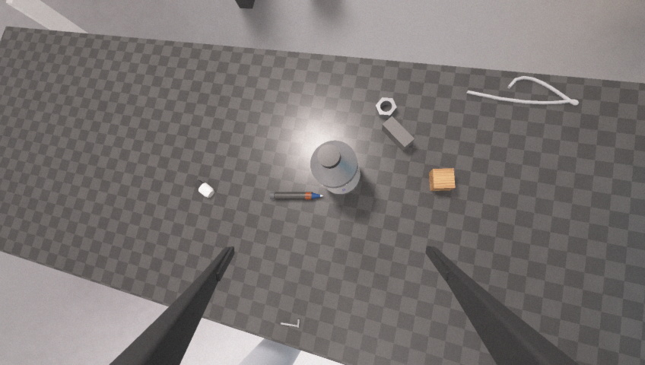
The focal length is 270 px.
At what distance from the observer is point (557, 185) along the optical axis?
0.43 meters

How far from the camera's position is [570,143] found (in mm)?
441

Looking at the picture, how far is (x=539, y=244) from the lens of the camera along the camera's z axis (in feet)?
1.40

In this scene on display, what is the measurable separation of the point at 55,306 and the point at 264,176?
2.02m

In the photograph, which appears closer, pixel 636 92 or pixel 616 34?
pixel 636 92

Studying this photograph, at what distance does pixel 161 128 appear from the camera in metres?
0.59

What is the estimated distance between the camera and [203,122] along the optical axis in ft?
1.88

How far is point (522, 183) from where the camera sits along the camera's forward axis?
444 mm

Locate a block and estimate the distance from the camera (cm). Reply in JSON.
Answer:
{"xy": [442, 179], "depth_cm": 43.8}

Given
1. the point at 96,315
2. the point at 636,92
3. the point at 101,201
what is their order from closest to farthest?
the point at 636,92, the point at 101,201, the point at 96,315

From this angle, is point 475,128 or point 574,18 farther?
point 574,18

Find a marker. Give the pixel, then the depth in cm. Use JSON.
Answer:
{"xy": [294, 195], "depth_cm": 49.6}

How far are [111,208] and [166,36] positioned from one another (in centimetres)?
174.6

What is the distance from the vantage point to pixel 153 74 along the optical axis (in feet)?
2.02

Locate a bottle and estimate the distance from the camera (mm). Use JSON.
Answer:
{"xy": [335, 167], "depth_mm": 373}

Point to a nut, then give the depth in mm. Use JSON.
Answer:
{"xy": [383, 103], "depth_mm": 498}

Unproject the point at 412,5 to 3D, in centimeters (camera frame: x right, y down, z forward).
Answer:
(51.2, -100.5, 155.7)

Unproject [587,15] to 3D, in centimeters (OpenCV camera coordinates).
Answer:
(133.3, -83.9, 137.7)

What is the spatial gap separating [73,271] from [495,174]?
2.747 feet

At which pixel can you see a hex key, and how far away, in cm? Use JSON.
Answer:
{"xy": [292, 324], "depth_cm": 46.9}

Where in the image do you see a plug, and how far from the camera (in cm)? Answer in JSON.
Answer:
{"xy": [204, 188], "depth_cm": 52.7}

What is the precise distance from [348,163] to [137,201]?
1.529ft

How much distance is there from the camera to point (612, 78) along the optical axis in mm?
1310
